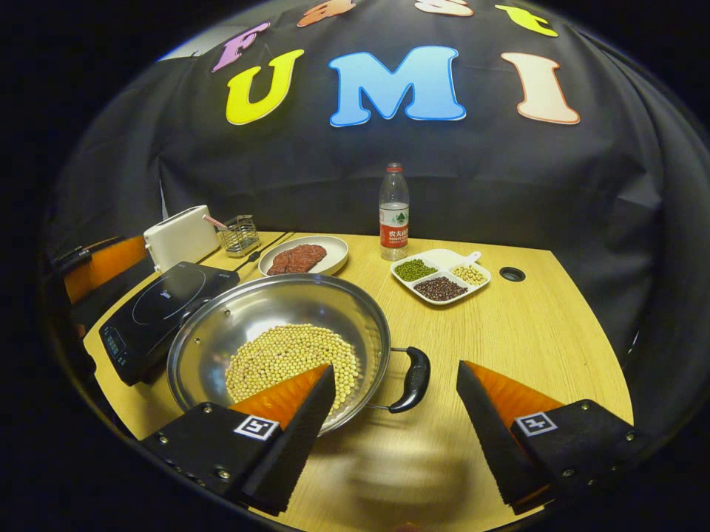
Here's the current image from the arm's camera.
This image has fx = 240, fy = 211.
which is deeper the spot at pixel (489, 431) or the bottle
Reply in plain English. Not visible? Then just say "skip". Of the spot at pixel (489, 431) and the bottle, the one sitting further away is the bottle.
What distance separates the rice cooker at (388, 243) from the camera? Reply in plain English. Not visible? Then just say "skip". skip
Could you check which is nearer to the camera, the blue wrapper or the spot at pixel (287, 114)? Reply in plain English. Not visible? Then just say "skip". skip
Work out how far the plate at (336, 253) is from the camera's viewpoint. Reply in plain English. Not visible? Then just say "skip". The plate at (336, 253) lies at roughly 551 mm from the camera.
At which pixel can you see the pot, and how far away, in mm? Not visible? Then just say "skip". (279, 336), 297 mm
